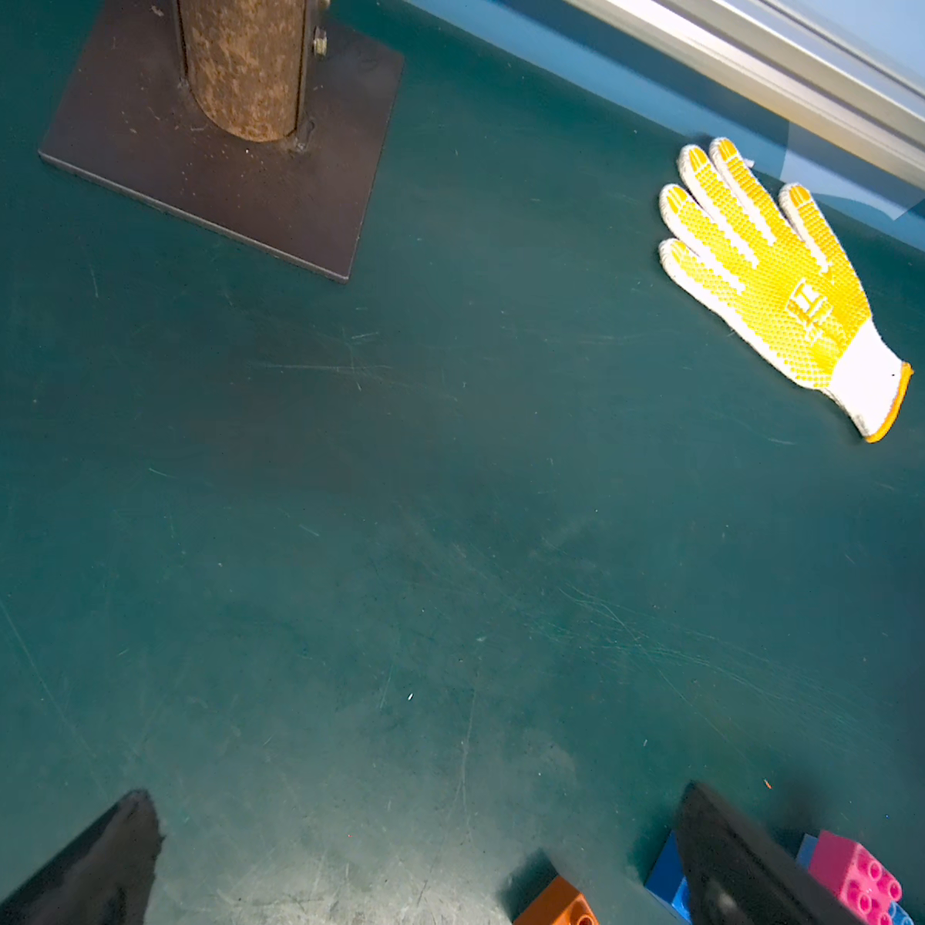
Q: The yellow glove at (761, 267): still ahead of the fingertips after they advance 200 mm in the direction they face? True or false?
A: true
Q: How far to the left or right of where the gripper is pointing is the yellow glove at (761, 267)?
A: 23.5 cm to the right
